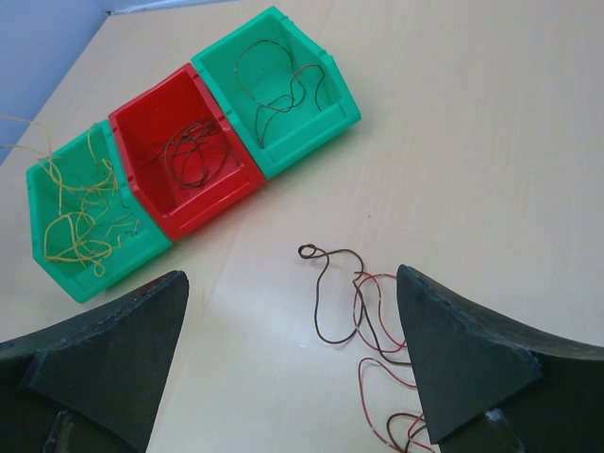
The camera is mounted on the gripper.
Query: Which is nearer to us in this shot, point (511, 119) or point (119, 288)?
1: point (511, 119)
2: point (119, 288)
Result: 1
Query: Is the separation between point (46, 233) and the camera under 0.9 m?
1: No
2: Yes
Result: 2
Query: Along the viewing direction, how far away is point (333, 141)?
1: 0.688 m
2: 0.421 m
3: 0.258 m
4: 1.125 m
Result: 2
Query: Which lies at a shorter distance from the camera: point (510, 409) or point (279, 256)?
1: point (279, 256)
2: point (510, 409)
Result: 2
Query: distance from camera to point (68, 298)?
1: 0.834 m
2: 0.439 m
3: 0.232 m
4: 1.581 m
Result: 2
